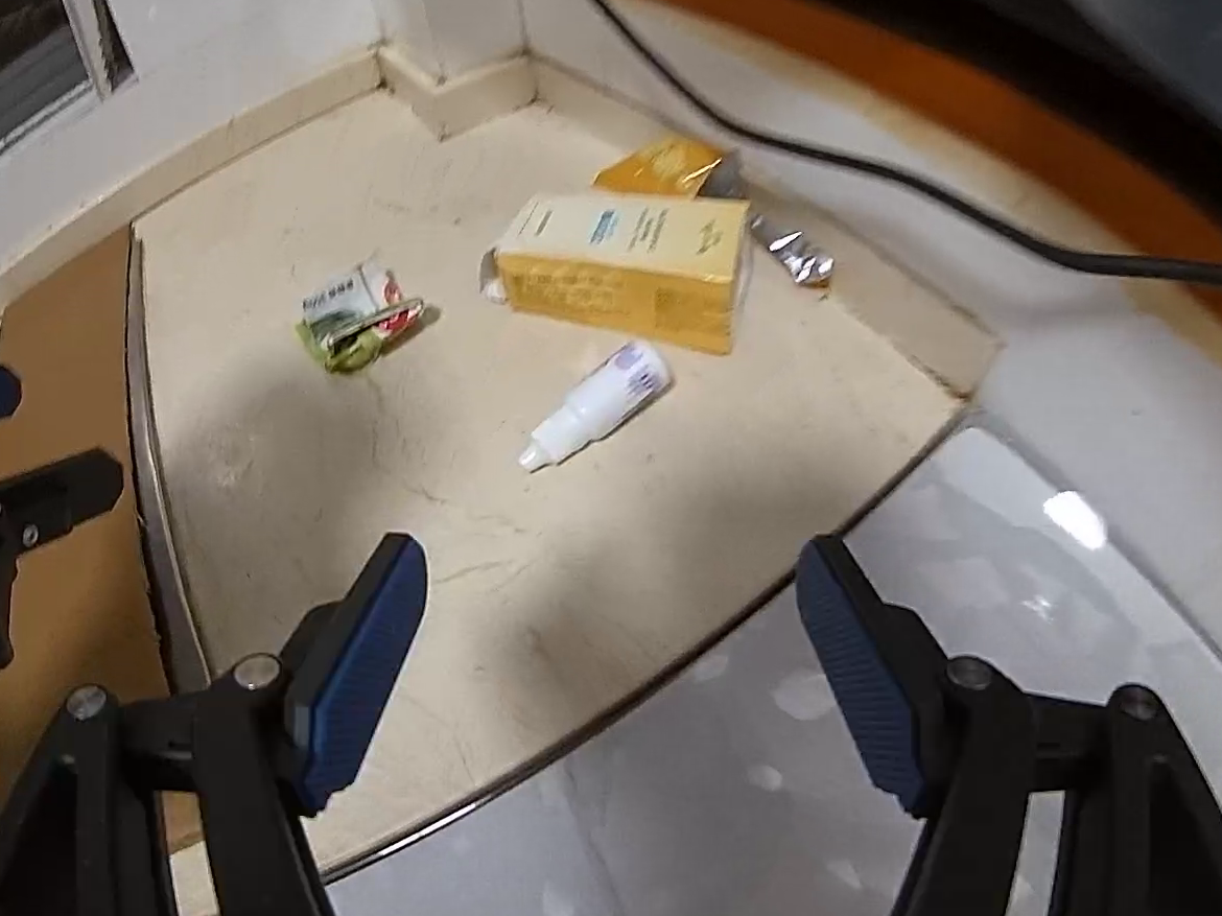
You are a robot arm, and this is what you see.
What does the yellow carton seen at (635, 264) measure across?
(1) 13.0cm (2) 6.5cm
2
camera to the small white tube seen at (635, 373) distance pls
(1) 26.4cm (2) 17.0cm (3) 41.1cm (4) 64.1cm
1
